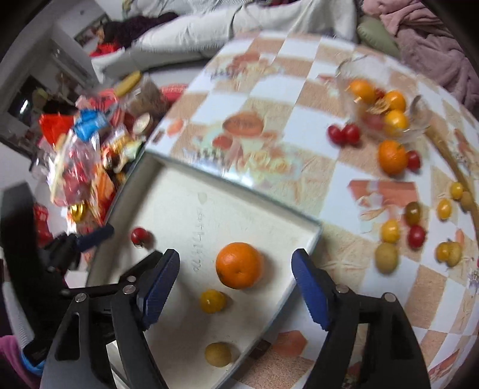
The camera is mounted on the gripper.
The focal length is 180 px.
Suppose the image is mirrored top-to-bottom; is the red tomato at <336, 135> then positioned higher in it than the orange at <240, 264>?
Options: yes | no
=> no
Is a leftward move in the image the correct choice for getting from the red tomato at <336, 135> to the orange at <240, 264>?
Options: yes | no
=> yes
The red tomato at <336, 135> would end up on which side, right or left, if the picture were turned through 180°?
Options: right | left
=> left
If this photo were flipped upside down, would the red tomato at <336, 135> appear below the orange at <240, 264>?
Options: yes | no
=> yes
